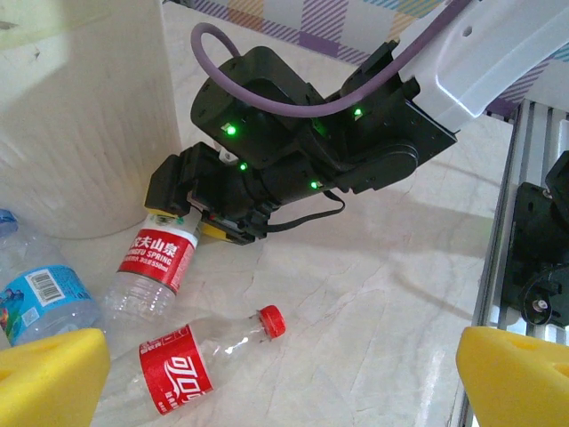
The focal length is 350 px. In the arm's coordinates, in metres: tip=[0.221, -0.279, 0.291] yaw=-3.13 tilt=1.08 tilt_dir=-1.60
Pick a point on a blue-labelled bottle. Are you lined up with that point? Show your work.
Blue-labelled bottle: at (40, 297)
Going straight down, the gripper lands: below the image
Error right in the image ~ -0.195 m
Error up in the image ~ 0.092 m
Image right, in the arm's axes = (cos(yaw), sin(yaw)) = (cos(-3.13), sin(-3.13)) = (-1.000, -0.012)
Image up, in the arm's axes = (-sin(yaw), cos(yaw)) = (0.012, -1.000)
Move = error right * image right + error up * image up = -0.195 * (-1.000, -0.012) + 0.092 * (0.012, -1.000) = (0.196, -0.090) m
New position = tip + move = (0.221, -0.279) + (0.196, -0.090) = (0.417, -0.369) m
Distance to move = sqrt(0.196**2 + (-0.090)**2) = 0.216 m
Lined up (within 0.02 m)? 0.216 >= 0.02, so no
